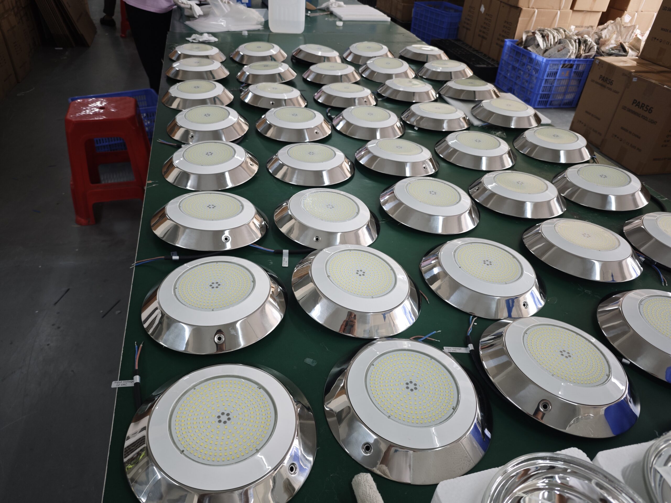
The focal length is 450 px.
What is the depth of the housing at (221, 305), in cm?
73.4
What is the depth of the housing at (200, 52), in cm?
187.7
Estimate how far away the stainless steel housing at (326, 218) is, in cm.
98.6
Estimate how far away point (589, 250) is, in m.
0.913
